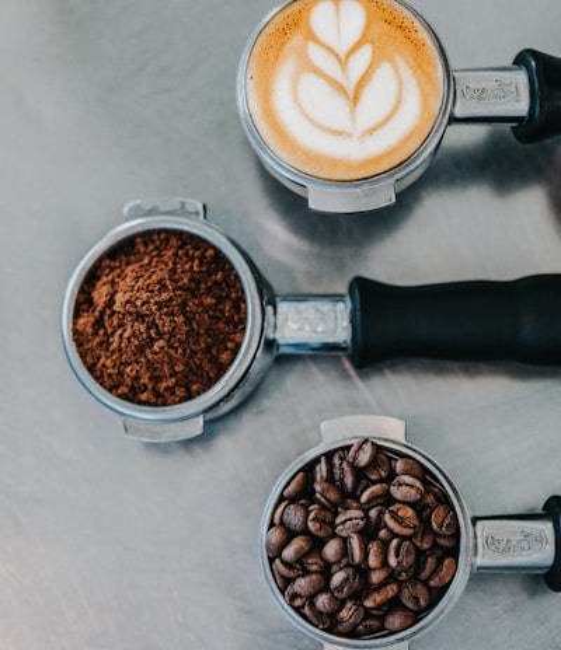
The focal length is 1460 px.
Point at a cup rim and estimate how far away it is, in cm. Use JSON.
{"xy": [241, 356], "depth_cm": 47.5}
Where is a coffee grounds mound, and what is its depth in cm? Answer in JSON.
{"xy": [160, 318], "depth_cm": 46.8}
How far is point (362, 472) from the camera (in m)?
0.47
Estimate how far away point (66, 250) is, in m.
0.52
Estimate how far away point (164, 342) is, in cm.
47.0
